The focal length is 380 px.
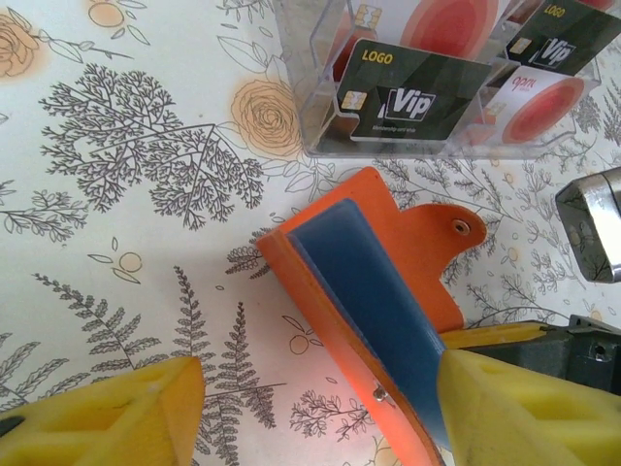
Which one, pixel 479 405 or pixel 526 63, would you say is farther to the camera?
pixel 526 63

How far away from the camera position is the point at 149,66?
0.512 ft

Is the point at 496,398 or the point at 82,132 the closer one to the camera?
the point at 496,398

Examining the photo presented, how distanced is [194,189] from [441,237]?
0.409ft

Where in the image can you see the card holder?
(374, 281)

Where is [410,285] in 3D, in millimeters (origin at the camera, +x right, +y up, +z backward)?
(48, -26, -187)

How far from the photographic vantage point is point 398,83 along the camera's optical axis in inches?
6.75

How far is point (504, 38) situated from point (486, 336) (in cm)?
15.3

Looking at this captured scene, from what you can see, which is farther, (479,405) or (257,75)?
(257,75)

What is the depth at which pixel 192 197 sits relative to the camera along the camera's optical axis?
152 millimetres

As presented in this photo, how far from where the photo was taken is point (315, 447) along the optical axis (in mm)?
152

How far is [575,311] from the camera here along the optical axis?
0.853ft

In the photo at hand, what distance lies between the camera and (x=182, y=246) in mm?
146

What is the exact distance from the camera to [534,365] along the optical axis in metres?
0.132

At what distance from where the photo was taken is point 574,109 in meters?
0.331

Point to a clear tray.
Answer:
[320,136]

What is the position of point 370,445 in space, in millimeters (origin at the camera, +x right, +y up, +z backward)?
(25, -92, -163)

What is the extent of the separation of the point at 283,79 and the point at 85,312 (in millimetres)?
135
